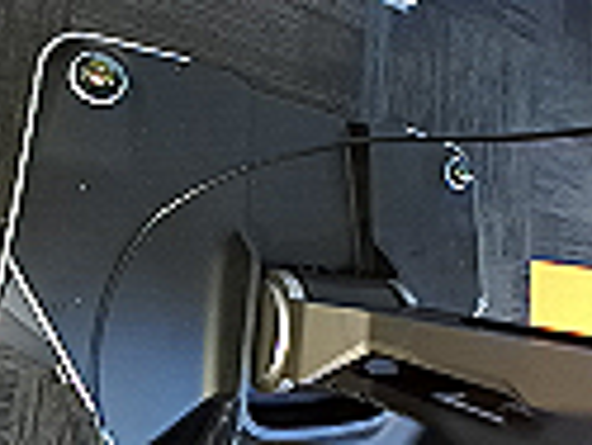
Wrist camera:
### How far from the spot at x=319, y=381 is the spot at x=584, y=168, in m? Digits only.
1.433

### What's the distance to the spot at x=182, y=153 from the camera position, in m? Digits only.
0.471

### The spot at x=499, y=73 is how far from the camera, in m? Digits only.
1.215

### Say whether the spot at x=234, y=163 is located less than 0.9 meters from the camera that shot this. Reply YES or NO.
YES.

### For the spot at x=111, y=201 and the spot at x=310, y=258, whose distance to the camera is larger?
spot at x=310, y=258

